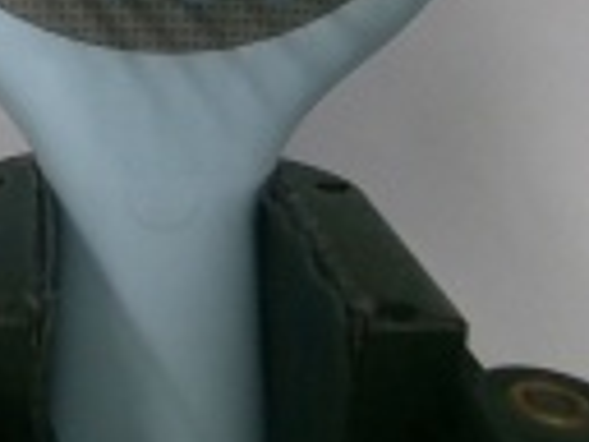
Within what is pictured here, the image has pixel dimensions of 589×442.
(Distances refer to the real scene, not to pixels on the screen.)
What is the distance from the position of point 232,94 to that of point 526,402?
0.138ft

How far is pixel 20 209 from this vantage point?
90mm

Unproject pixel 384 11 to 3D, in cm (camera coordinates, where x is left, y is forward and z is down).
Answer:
(-0.9, 10.6, -2.1)

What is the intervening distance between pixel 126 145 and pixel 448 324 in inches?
1.38

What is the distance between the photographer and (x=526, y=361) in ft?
0.615

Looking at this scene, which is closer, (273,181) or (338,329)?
(338,329)

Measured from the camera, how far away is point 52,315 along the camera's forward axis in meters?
0.083

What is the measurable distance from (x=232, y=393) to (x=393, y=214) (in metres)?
0.096

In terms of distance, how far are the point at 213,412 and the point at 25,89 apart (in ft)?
0.117

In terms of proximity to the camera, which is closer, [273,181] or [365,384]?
[365,384]

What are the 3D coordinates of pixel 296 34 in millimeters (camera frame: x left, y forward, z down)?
(0, 103, -19)

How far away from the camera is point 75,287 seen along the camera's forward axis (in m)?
0.092

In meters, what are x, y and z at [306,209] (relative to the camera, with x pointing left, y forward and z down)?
(-0.001, 0.094, -0.001)

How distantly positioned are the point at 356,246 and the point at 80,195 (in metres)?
0.026

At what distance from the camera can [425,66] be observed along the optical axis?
0.622 ft

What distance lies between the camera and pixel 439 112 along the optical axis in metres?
0.189

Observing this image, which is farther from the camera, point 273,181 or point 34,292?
point 273,181

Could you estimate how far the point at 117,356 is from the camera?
91mm

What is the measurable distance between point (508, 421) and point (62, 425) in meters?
0.039

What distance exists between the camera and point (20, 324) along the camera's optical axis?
72 mm

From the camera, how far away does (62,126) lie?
0.095m
